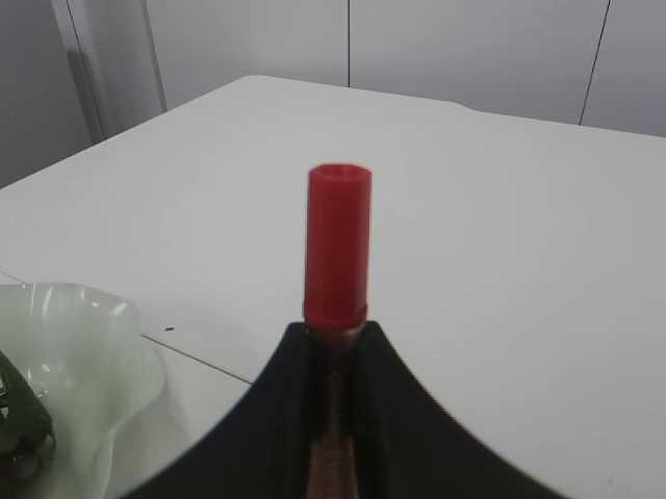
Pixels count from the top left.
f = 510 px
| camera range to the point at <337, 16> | 93.0 centimeters. |
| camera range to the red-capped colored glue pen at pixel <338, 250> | 10.2 centimeters. |
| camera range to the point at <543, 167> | 63.2 centimeters. |
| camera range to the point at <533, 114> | 87.1 centimeters. |
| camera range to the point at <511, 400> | 34.0 centimeters. |
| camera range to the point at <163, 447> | 32.0 centimeters. |
